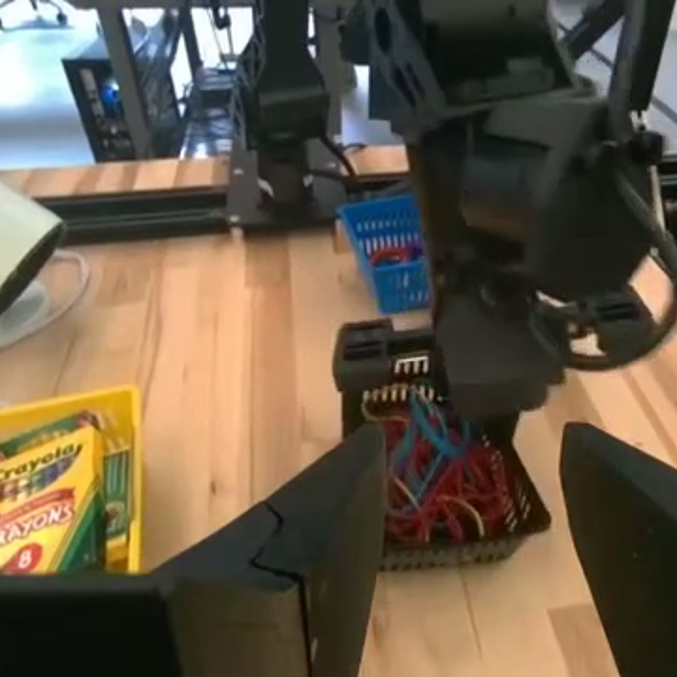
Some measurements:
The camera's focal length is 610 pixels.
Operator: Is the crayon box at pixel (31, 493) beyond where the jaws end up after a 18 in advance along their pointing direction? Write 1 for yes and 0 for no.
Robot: 0
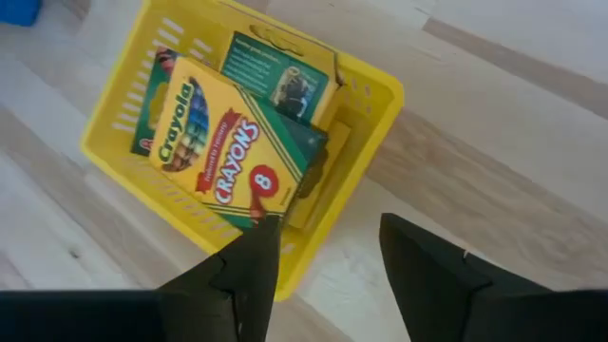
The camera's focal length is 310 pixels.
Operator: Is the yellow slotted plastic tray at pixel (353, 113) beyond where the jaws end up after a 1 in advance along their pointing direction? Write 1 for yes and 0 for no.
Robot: 1
